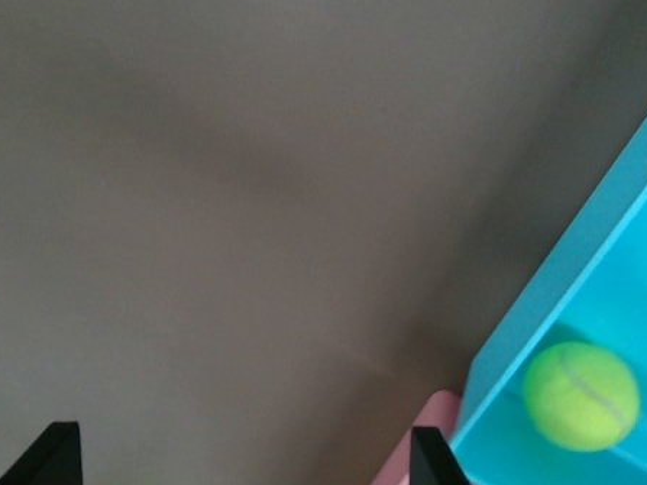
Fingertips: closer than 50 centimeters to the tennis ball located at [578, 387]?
yes
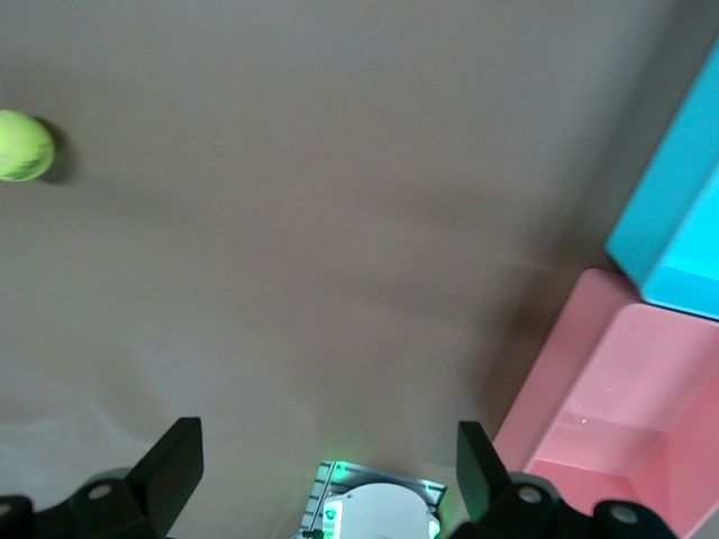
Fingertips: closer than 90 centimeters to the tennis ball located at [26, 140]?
yes
